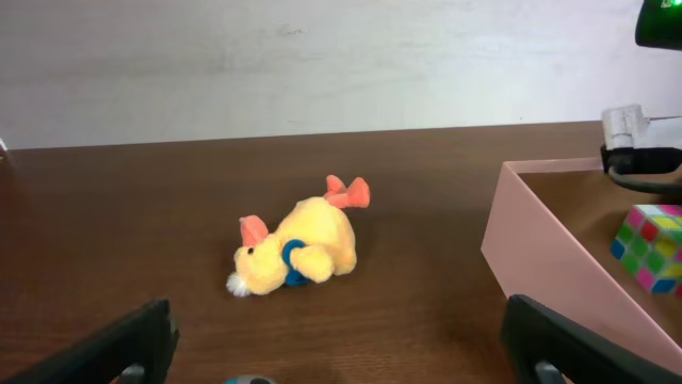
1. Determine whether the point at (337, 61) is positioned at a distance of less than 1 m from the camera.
Yes
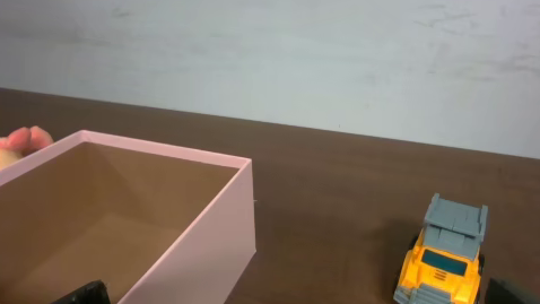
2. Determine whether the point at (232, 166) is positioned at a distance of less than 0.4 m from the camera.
Yes
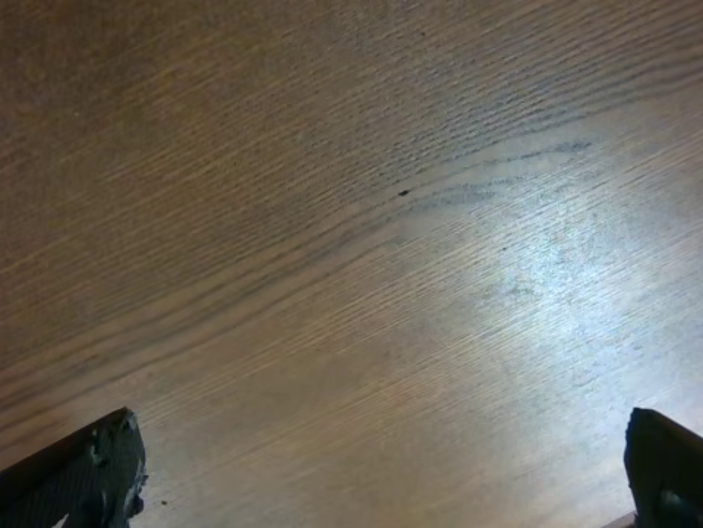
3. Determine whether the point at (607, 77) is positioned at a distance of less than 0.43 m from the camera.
Yes
